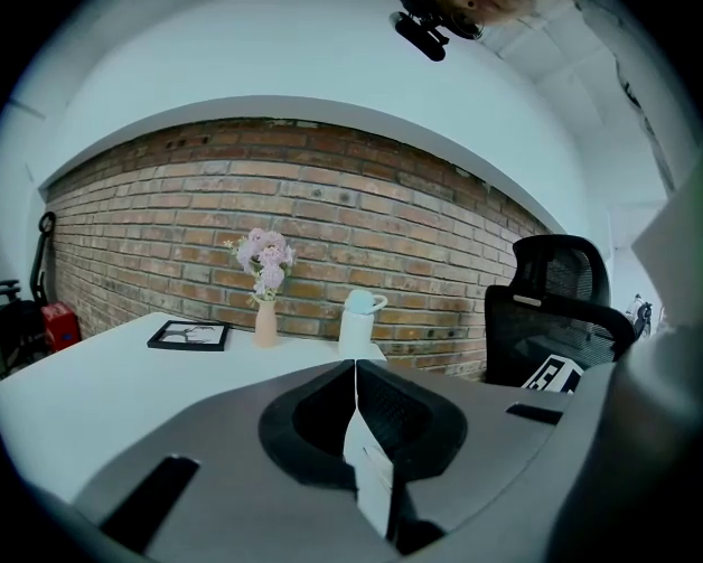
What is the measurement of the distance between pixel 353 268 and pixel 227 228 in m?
0.404

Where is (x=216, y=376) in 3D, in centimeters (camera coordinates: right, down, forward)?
(-26.1, 18.6, 25.2)

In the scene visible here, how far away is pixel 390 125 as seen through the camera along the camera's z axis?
381 millimetres

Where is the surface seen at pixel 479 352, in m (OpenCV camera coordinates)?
(0.610, 0.340, 0.659)

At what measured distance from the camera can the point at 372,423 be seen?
0.079 metres

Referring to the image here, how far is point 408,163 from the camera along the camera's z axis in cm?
50.0

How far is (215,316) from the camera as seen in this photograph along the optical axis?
45.0 centimetres

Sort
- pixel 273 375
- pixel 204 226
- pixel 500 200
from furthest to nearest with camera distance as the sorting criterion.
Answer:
pixel 500 200
pixel 204 226
pixel 273 375

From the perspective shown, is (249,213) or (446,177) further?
(446,177)

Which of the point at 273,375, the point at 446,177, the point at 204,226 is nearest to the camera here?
the point at 273,375

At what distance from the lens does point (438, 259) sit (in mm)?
558

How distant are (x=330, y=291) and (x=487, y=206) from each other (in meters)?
0.748

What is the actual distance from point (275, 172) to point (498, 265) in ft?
3.134

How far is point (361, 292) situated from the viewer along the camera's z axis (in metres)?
0.422

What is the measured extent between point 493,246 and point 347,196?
65.5 centimetres

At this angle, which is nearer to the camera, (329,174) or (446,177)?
(329,174)

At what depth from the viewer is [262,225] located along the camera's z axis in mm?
449

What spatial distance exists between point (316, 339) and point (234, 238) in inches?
15.67

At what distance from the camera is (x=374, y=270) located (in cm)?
52.4

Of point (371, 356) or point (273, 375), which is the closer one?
point (273, 375)

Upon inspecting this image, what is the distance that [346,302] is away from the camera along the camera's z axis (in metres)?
0.419

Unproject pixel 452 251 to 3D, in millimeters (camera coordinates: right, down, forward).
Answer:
(376, -112, 566)
